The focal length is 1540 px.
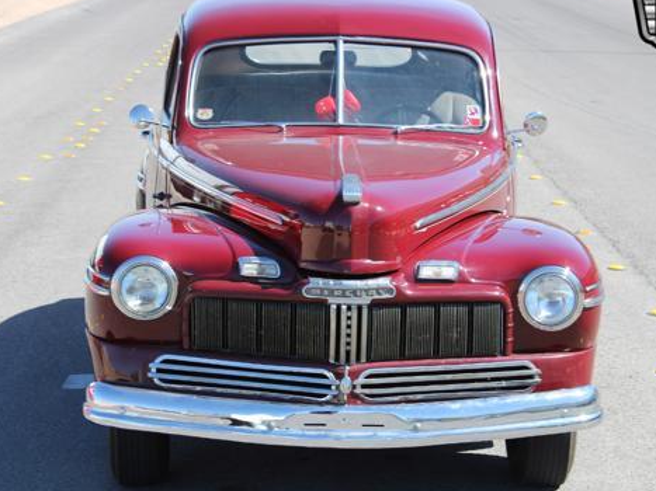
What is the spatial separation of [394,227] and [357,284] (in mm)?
294

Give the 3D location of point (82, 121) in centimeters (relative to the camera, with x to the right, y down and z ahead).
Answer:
(-267, -135, 1666)

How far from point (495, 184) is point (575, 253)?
77 centimetres

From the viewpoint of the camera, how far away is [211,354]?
5.57 metres

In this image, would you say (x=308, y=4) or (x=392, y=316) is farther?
(x=308, y=4)

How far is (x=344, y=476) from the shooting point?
246 inches

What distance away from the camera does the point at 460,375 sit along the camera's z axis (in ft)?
18.2

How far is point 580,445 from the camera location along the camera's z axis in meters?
6.59

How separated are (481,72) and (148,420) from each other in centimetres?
267

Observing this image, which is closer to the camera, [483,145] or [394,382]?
[394,382]

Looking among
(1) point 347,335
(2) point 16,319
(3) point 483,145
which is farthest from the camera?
(2) point 16,319

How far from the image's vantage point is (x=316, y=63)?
7.23 m

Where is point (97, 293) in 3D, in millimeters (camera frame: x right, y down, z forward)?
(-858, 181, 5713)

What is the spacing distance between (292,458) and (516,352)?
49.4 inches

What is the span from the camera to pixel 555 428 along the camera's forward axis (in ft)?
18.1

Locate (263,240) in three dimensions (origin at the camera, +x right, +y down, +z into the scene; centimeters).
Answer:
(-24, -2, 581)

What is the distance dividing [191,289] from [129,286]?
0.24 m

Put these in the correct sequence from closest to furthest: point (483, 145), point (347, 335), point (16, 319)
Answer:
point (347, 335) < point (483, 145) < point (16, 319)

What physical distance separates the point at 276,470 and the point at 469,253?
4.24 ft

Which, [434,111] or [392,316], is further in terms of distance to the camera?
[434,111]

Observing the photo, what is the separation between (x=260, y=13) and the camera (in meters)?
7.50

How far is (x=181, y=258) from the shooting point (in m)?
5.63

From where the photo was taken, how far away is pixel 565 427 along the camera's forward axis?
5.54 meters
